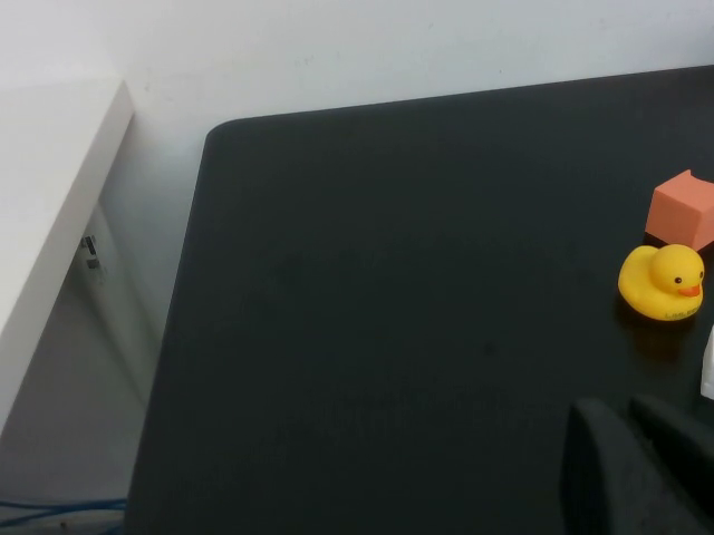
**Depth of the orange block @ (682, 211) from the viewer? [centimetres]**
About 45.1 centimetres

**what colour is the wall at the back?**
white

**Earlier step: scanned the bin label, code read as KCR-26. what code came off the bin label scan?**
The bin label code was KCR-26.

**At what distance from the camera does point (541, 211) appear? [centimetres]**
About 51.1 centimetres

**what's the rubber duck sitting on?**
It's sitting on the black tabletop.

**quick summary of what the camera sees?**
A mostly empty black tabletop against a white wall, with a yellow rubber duck, an orange block and part of a white object at the right edge, and a white surface on the left.

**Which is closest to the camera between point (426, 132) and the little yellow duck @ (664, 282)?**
The little yellow duck @ (664, 282)

